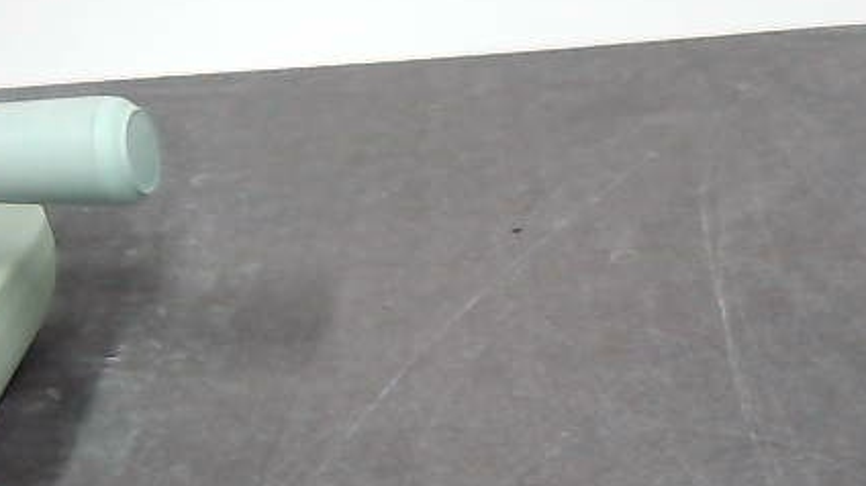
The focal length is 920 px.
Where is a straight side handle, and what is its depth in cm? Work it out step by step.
Pixel: (5, 148)
Edge pixels: (1, 103), (1, 201)
Size in pixels = 201 - 103 = 98 px
Physical size: about 2.8 cm
Distance from the camera = focal length * physical size / size in pixels = 920 * 2.8 / 98 = 26.3 cm
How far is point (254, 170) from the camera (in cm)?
52.4
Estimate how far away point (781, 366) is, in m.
0.349
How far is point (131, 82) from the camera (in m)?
0.660
